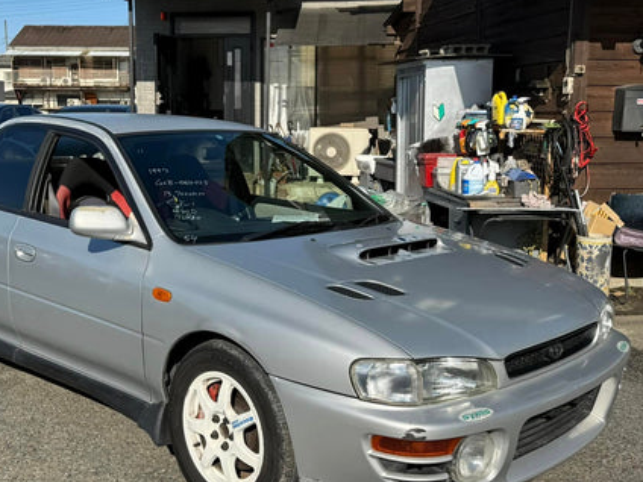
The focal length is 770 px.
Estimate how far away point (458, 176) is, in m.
7.027
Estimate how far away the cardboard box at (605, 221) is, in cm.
648.8
